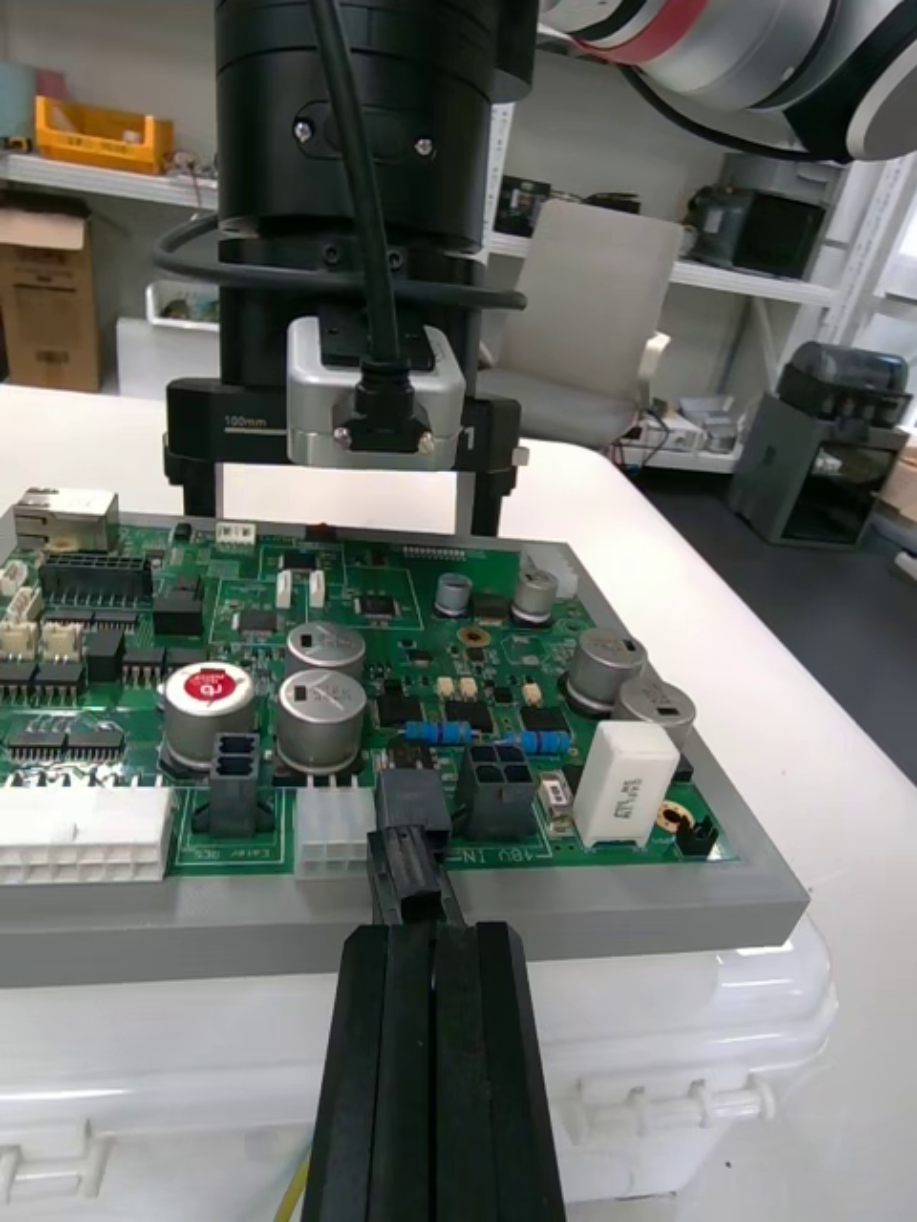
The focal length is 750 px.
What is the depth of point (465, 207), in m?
0.23
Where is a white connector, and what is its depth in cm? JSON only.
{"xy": [77, 833], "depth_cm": 12.0}
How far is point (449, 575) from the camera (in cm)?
22.7
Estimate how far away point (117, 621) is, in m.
0.19
